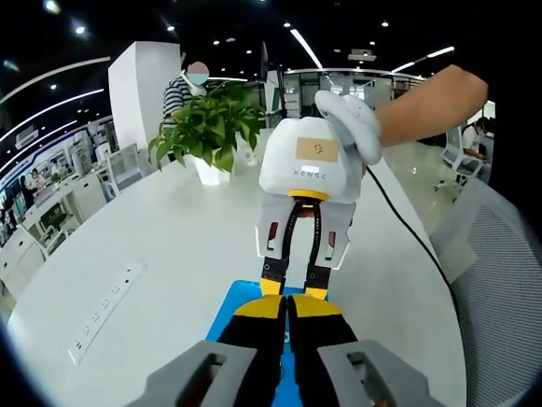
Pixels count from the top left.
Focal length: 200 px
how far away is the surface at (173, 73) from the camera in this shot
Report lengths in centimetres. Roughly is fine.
around 261 centimetres
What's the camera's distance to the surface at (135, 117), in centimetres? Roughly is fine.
around 231 centimetres
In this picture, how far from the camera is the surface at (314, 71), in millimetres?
around 5006 millimetres
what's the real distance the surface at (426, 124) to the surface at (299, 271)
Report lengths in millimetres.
around 288 millimetres
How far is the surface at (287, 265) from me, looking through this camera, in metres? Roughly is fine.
around 0.18 metres
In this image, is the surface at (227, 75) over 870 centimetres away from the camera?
no
